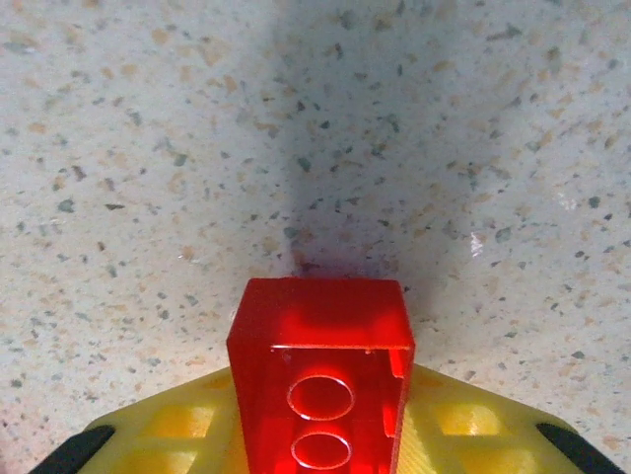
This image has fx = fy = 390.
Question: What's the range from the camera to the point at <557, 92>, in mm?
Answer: ~68 mm

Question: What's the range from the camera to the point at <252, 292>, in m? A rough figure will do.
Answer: ~0.08 m

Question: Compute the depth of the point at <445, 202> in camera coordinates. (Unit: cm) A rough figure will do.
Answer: ~8 cm

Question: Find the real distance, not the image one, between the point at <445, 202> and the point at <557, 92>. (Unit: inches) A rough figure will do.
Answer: ~1 in

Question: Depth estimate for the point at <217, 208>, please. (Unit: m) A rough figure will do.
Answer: ~0.09 m

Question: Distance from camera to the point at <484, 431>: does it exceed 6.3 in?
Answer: no

